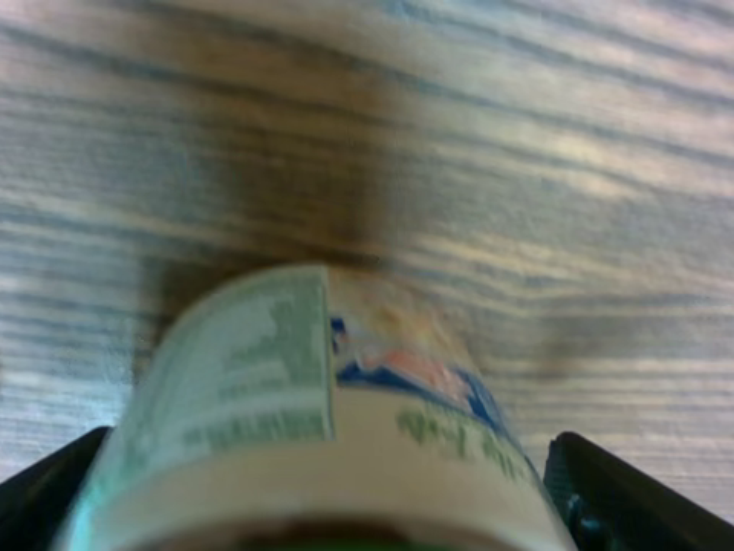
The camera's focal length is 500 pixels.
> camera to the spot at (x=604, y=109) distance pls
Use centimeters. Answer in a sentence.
The spot at (x=604, y=109) sits 8.9 centimetres from the camera.
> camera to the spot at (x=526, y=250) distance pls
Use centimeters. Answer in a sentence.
The spot at (x=526, y=250) sits 9.8 centimetres from the camera.
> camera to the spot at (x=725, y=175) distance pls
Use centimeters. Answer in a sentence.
The spot at (x=725, y=175) sits 9.7 centimetres from the camera.
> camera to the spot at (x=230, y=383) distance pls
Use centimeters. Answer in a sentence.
The spot at (x=230, y=383) sits 6.7 centimetres from the camera.
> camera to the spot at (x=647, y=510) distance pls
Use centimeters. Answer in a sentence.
The spot at (x=647, y=510) sits 6.7 centimetres from the camera.
